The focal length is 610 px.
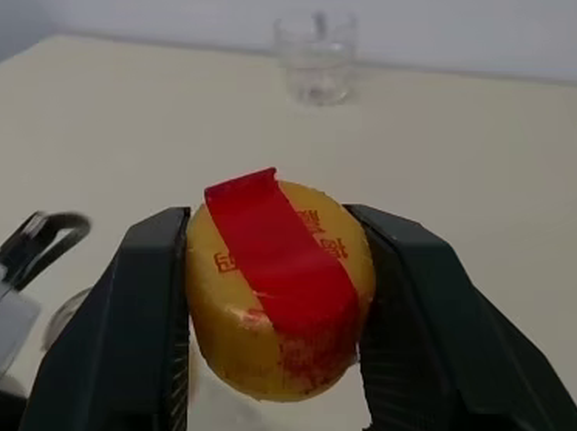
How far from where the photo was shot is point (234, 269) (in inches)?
3.12

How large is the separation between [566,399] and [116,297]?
0.05 metres

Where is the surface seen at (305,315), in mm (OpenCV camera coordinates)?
(2, 12, 75)

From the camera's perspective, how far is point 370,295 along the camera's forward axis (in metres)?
0.08

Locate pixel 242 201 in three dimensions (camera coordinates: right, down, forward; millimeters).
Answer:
(-7, -2, 88)

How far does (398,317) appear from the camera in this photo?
0.08 m

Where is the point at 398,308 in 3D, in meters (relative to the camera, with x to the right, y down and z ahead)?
(0.013, 0.011, 0.078)

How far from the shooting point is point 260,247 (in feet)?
0.27

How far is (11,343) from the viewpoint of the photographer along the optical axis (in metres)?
0.15

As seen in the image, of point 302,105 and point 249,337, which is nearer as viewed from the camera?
point 249,337

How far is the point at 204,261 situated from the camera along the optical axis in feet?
0.27

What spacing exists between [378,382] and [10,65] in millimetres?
854

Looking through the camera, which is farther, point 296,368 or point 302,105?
point 302,105

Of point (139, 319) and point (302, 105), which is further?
point (302, 105)

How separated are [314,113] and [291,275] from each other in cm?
55.8

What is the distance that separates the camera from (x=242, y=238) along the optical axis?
0.272 feet

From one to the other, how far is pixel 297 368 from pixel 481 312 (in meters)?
0.02

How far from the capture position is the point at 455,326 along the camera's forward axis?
7.1cm

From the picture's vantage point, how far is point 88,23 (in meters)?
0.84
